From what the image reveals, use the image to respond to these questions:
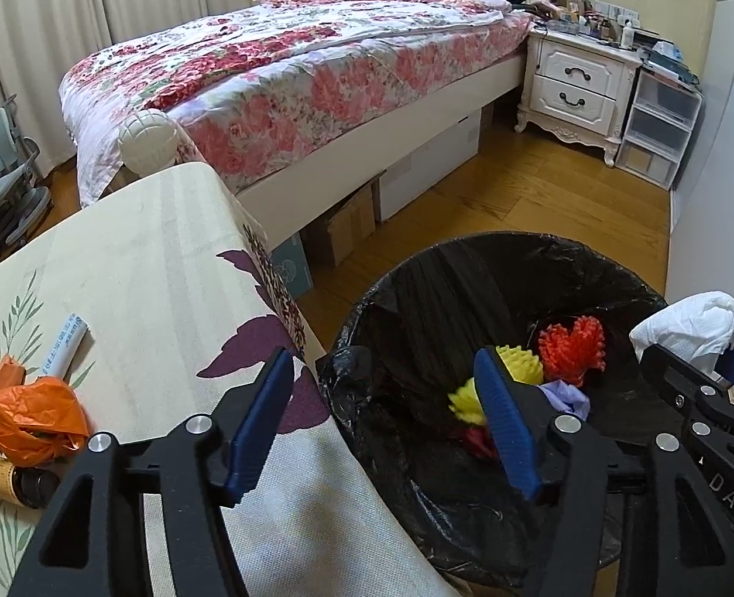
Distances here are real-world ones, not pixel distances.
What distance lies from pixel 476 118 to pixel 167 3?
8.271 ft

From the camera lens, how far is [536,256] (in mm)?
295

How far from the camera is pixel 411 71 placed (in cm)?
80.4

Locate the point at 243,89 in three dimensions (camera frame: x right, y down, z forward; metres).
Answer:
(-0.218, -0.351, 0.519)

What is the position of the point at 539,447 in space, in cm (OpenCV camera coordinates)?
(3.9, 3.5, 7.2)

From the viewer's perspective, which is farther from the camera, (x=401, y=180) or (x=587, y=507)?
(x=401, y=180)

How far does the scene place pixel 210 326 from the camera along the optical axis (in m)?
0.171

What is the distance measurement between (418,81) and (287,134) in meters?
0.454

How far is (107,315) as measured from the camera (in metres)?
0.175

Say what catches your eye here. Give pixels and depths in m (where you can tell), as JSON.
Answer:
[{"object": "dark bottle", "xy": [16, 480]}, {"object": "orange bag", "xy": [33, 419]}, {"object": "pale purple scrap", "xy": [566, 395], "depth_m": 0.271}, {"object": "worktop", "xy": [150, 272], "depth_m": 0.197}]

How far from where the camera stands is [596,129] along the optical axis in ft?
4.219

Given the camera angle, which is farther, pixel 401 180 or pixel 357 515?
pixel 401 180

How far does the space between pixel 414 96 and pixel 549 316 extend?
0.802 m

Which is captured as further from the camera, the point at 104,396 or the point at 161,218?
the point at 161,218

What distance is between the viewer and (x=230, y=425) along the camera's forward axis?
0.081m

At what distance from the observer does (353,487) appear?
12.4 cm

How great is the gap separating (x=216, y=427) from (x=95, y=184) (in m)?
0.573

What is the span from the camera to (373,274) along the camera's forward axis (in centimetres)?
105.0
